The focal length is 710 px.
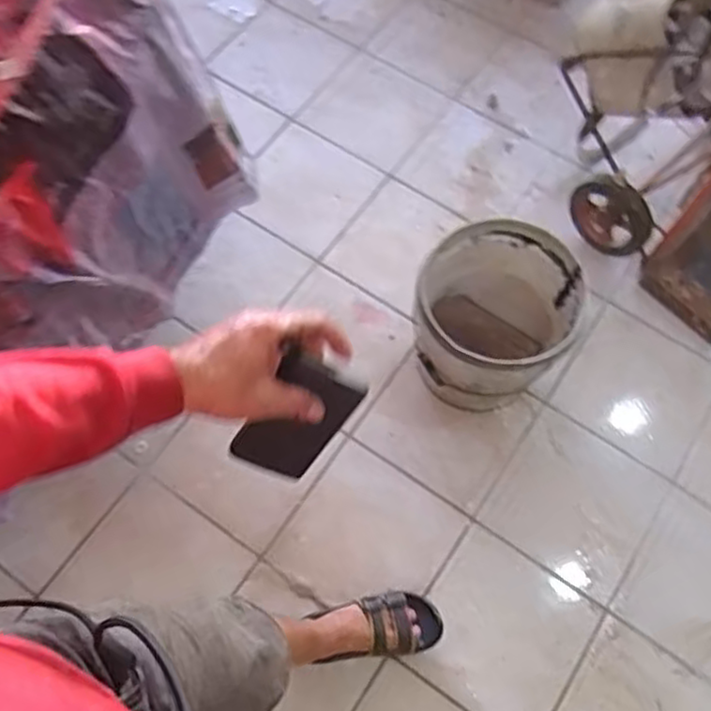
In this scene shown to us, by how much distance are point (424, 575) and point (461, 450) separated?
0.852 ft

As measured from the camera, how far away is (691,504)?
139.3cm

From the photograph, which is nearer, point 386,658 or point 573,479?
point 386,658

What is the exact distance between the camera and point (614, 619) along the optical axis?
4.379 feet

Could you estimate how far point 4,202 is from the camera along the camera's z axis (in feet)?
2.665

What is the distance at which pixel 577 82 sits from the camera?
1.520 meters

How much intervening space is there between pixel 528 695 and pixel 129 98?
3.851 feet

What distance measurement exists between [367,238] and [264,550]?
714mm

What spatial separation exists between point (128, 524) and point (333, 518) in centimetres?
39.9

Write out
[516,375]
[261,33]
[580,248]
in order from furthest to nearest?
1. [261,33]
2. [580,248]
3. [516,375]

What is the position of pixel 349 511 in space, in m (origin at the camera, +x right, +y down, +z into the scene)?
(-0.012, 0.307, 1.402)

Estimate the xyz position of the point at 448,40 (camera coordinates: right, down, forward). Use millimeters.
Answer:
(245, -827, 1874)

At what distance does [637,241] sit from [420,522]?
0.778 metres

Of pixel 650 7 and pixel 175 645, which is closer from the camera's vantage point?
pixel 175 645

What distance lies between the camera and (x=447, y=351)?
1.264 m

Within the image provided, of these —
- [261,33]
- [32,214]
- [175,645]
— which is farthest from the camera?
[261,33]

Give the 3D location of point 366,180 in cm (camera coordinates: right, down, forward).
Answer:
(2.6, -41.5, 169.3)

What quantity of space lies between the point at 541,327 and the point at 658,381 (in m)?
0.346

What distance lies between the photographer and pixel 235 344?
52.1cm

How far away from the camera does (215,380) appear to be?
20.17 inches

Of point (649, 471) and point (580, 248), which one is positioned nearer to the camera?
point (649, 471)

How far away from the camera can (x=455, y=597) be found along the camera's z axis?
1.331m

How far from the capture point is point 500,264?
1.382 metres
